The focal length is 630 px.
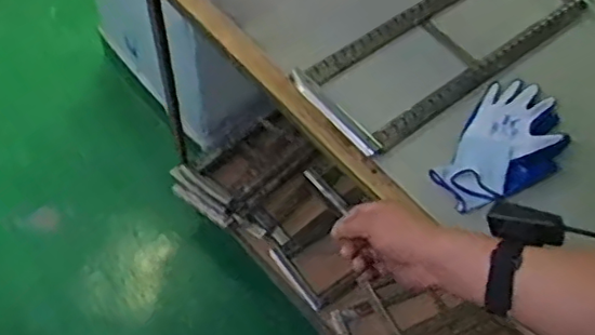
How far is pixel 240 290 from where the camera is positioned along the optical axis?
1679 millimetres

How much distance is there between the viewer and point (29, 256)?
1.66 m

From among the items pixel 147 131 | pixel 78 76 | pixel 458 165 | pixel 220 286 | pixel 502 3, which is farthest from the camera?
pixel 78 76

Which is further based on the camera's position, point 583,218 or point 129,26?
point 129,26

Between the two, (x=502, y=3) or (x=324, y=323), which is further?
(x=324, y=323)

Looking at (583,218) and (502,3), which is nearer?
(583,218)

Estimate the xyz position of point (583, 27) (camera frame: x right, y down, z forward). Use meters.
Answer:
(0.492, -0.241, 1.078)

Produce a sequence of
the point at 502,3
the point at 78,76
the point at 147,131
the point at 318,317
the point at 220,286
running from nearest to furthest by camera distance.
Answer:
the point at 502,3, the point at 318,317, the point at 220,286, the point at 147,131, the point at 78,76

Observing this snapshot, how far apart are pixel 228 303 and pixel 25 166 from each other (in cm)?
74.3

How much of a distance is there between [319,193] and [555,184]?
2.558 ft

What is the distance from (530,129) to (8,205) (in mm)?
1438

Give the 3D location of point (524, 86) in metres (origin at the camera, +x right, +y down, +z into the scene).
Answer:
(0.349, -0.124, 0.966)

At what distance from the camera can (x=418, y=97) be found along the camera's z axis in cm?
92.6

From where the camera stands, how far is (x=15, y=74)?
2.15 m

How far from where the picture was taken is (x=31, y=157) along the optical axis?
188.6cm

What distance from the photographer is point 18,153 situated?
6.329ft

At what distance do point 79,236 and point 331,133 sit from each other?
1.05 meters

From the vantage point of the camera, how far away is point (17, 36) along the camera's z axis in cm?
219.4

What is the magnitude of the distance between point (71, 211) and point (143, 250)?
24.4 cm

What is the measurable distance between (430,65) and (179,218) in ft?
3.23

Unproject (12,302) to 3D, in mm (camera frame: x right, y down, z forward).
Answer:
(-727, 344, 1599)

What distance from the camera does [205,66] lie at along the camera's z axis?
1.62 meters

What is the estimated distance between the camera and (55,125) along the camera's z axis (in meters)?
1.97
